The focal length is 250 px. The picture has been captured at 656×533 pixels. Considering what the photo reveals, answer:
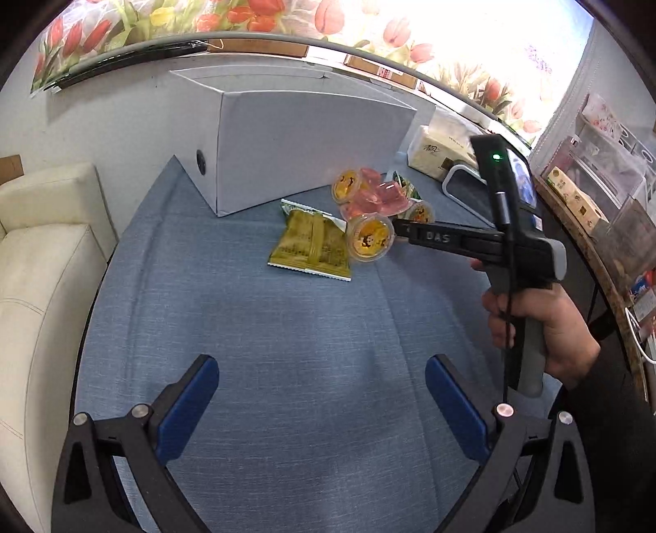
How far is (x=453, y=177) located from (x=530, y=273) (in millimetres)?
300

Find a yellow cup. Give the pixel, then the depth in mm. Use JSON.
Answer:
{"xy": [369, 239], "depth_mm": 224}

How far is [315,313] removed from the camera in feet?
0.619

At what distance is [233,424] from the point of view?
0.127 metres

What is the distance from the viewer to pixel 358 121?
0.237m

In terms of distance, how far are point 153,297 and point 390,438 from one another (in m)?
0.198

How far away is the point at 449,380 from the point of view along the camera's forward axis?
0.085 m

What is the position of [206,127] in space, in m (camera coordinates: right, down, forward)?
(-0.095, -0.126, 0.160)

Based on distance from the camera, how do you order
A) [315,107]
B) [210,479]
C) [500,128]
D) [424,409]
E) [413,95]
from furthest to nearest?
[500,128] > [413,95] > [315,107] > [424,409] > [210,479]

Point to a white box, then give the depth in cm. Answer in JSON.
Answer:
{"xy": [304, 148], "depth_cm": 22.2}

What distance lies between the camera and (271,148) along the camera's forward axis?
196 mm

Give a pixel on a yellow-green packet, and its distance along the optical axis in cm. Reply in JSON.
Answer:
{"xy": [312, 244], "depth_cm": 20.7}

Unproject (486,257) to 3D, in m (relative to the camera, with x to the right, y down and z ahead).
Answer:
(0.116, -0.018, 0.152)

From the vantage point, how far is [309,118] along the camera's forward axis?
0.637 feet

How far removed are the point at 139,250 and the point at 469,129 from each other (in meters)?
0.524

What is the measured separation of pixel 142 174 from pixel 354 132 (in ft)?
1.970

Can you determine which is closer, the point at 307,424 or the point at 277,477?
the point at 277,477

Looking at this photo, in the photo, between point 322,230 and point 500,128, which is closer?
point 322,230

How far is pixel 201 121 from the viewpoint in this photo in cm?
16.2

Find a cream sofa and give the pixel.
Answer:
[37, 254]

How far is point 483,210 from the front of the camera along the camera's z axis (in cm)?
36.9
